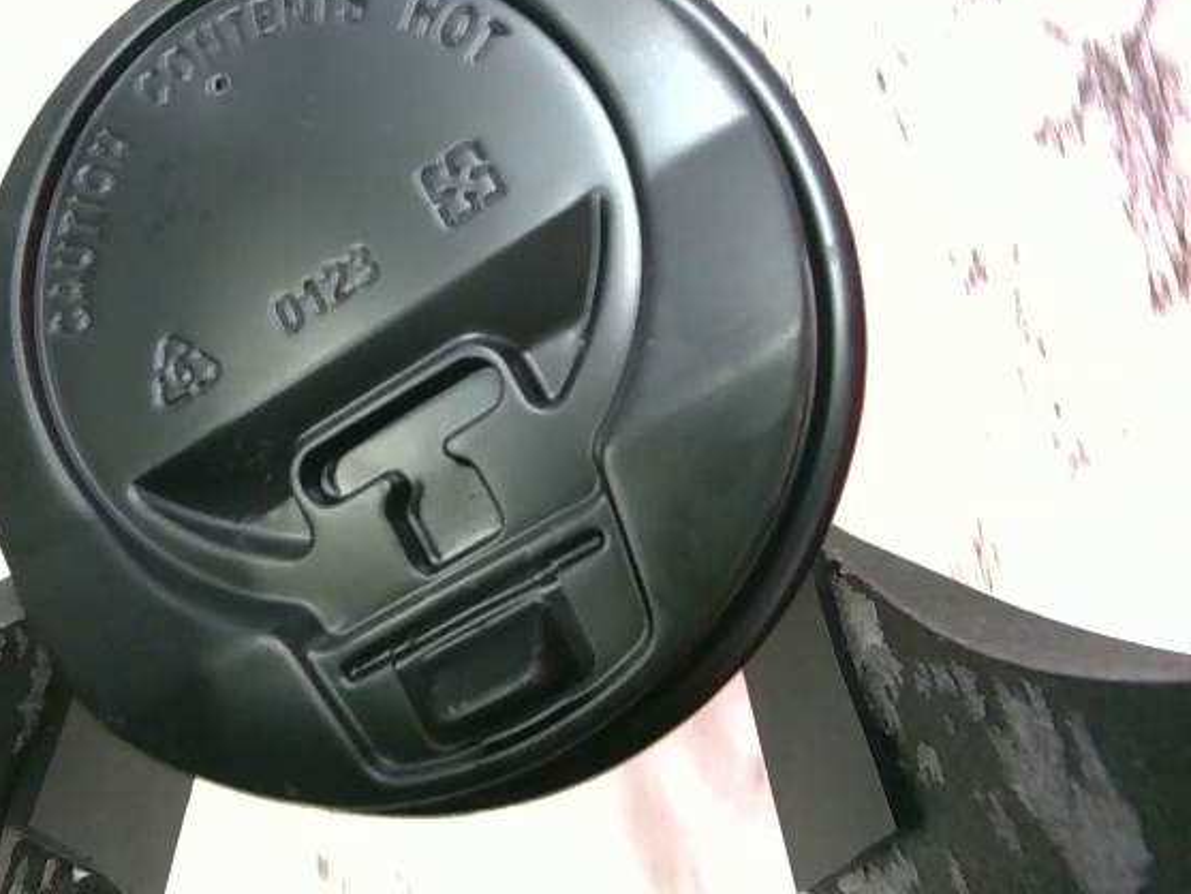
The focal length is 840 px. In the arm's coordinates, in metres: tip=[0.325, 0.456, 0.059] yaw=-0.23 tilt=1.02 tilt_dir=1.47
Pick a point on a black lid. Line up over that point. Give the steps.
Black lid: at (413, 358)
Going straight down, the gripper lands at: (478, 496)
Gap right in the picture ~ 0.014 m (measured parallel to the ground, though from here the point appears left of the landing spot)
Gap up in the picture ~ 0.010 m
Picture right, in the arm's axes = (cos(yaw), sin(yaw)) = (cos(-0.23), sin(-0.23)) = (0.974, -0.228)
Picture up, in the arm's axes = (-sin(yaw), cos(yaw)) = (0.228, 0.974)
Move = gap right * picture right + gap up * picture up = 0.014 * (0.974, -0.228) + 0.010 * (0.228, 0.974) = (0.016, 0.007) m
New position = tip + move = (0.325, 0.456) + (0.016, 0.007) = (0.341, 0.463) m
Distance to move = sqrt(0.016**2 + 0.007**2) = 0.017 m
Already lined up (within 0.02 m)? 0.017 < 0.02, so yes
